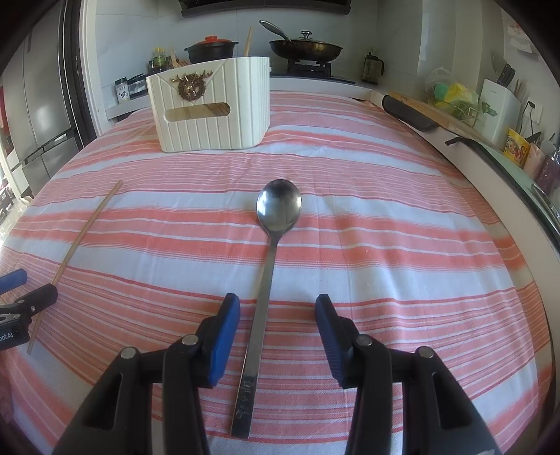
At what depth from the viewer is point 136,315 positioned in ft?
0.37

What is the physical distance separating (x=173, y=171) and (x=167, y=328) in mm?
190

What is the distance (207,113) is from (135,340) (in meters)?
0.26

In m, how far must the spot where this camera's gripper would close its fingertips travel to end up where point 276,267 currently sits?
0.02

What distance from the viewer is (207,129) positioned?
0.24 meters

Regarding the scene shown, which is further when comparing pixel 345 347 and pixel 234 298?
pixel 234 298

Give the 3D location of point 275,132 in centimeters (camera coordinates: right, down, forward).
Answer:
(0.0, -16.8, 29.9)

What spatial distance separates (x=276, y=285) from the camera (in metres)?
0.13

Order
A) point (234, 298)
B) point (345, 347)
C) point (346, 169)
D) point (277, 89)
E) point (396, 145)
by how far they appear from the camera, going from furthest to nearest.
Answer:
1. point (277, 89)
2. point (396, 145)
3. point (346, 169)
4. point (234, 298)
5. point (345, 347)

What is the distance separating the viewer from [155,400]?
0.08m

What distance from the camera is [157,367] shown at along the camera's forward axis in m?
0.06

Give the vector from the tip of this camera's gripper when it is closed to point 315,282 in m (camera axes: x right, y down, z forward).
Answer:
(0.024, -0.010, 0.006)

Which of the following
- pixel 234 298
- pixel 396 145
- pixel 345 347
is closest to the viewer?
pixel 345 347

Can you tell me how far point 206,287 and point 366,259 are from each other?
113 millimetres

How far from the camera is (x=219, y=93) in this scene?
0.674 ft

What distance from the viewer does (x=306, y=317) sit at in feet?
0.39

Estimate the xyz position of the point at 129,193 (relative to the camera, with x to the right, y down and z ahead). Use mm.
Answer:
(-169, -56, 202)

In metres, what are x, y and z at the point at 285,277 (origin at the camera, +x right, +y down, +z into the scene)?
(0.006, 0.023, 0.138)

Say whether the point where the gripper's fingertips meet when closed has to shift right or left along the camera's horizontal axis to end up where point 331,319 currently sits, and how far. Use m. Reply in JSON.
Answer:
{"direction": "right", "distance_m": 0.024}

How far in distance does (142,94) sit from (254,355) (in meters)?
1.04

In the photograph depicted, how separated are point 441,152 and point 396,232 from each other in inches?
11.76

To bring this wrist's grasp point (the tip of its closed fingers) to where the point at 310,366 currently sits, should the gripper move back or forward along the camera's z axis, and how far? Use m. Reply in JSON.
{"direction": "back", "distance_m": 0.030}

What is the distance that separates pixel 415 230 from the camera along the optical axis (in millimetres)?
168

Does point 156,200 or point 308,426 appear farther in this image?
point 156,200

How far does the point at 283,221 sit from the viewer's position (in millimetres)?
161

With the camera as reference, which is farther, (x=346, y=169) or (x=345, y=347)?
(x=346, y=169)

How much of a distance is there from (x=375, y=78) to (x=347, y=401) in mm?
1304
